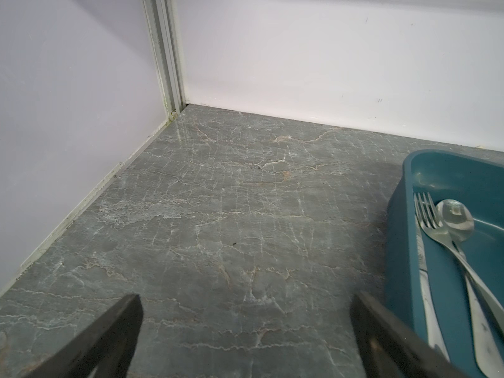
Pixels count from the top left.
1. Using clock directions with 12 straight ahead, is the silver knife at 434,334 nearer 9 o'clock or 3 o'clock for someone behind the camera facing the same way?
3 o'clock
2. In pixel coordinates where y counts downward from the top row, which of the spoon at 457,218 or the silver knife at 434,334 has the larger y value?
The silver knife
